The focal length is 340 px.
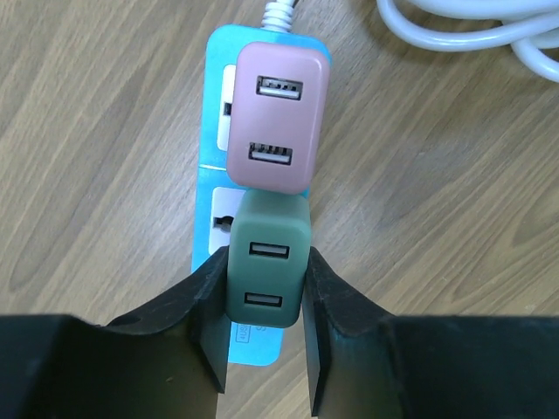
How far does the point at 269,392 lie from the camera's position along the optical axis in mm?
226

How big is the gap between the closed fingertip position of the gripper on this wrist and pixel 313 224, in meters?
0.044

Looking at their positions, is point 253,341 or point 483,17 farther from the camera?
point 253,341

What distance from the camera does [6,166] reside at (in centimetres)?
17.6

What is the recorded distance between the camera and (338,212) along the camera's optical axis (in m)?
0.183

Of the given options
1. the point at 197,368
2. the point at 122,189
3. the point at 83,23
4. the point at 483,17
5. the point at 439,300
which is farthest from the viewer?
the point at 439,300

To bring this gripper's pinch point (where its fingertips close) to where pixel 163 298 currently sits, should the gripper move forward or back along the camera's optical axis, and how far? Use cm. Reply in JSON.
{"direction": "back", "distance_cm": 6.1}

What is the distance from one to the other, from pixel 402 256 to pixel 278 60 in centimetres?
13.9

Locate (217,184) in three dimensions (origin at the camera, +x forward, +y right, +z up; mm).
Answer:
(146, -27, 13)

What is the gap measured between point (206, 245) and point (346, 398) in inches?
4.38

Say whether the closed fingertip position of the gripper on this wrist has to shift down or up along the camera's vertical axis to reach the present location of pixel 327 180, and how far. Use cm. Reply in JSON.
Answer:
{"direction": "up", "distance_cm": 3.4}

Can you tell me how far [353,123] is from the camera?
168mm

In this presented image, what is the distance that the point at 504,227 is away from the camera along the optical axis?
0.185 m

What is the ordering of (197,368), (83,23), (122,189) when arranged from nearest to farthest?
(197,368), (83,23), (122,189)

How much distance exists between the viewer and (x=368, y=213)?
0.183m

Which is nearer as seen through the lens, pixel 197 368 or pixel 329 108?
pixel 197 368

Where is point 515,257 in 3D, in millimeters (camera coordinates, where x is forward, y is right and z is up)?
(191, 132, -24)

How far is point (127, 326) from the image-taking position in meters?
0.066

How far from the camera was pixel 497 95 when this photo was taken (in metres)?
0.163

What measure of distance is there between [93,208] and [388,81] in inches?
6.51

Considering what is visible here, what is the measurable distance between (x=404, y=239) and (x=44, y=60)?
0.202 meters

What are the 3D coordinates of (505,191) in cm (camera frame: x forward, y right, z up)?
(17.9, 11.8, 1.2)

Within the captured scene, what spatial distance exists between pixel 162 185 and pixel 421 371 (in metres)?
0.169

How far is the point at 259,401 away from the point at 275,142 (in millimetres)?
198

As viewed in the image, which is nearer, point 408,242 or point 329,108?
point 329,108

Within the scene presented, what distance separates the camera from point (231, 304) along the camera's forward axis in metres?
0.113

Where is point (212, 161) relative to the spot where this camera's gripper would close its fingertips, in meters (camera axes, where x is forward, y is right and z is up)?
(-0.008, -0.023, 0.038)
